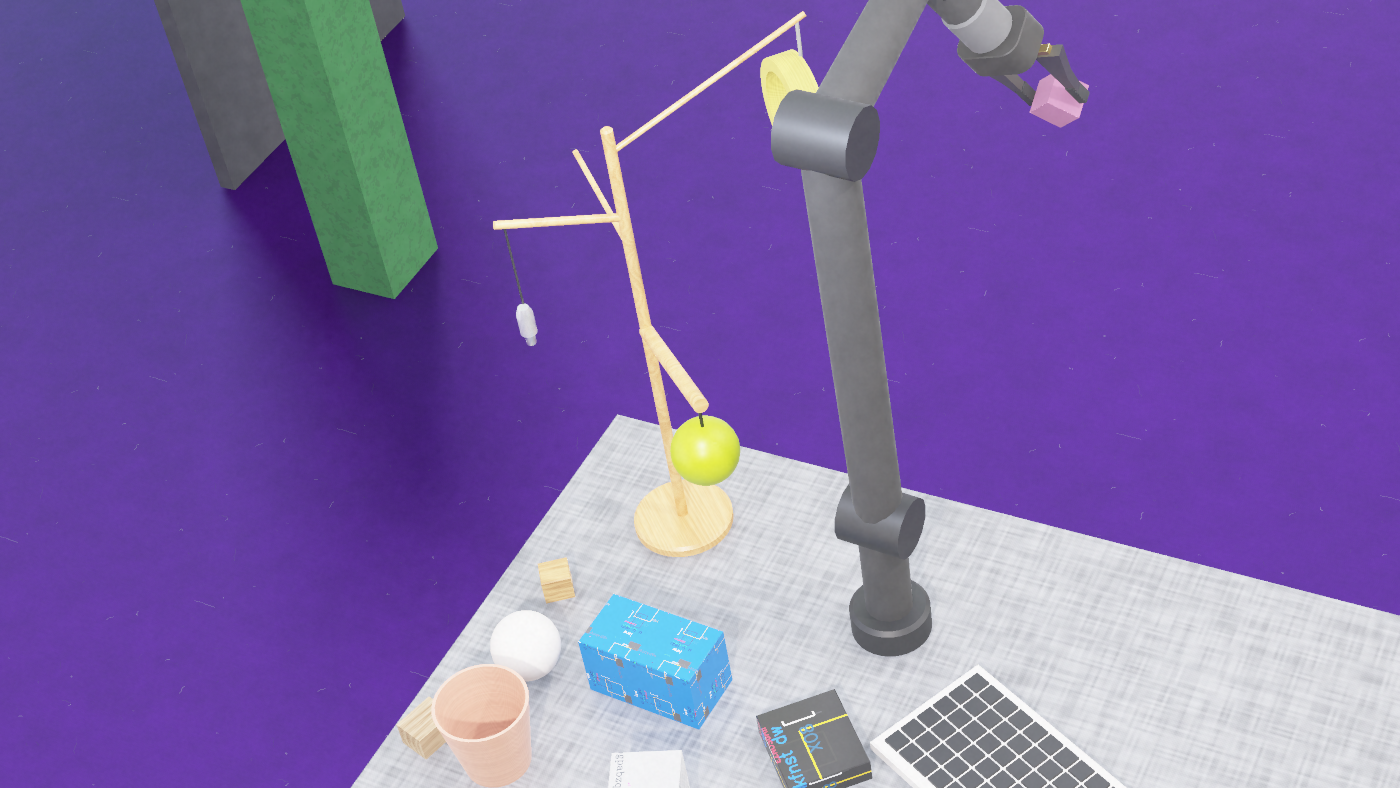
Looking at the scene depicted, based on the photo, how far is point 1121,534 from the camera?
9.957 feet

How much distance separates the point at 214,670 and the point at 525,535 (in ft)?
1.616

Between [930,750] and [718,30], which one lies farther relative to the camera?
[718,30]

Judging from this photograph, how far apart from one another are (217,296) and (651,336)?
1.951 metres

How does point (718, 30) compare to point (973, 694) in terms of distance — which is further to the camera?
point (718, 30)

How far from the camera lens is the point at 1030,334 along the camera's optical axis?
3.368 metres

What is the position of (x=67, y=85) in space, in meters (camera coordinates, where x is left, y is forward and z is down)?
(1.276, 4.287, -0.622)

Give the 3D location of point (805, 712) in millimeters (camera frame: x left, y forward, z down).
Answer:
(-95, 1911, 286)

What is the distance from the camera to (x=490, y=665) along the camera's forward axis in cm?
192.3

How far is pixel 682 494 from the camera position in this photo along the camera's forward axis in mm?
2107

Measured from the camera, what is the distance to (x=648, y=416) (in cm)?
334.6

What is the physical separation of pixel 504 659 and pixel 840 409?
0.424 metres

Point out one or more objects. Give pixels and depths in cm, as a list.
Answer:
- box (814, 744): 188.3 cm

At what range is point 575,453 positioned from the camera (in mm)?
3307

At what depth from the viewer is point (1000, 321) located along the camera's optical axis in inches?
133.83

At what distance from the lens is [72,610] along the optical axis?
3202 mm

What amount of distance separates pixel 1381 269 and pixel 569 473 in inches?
52.13
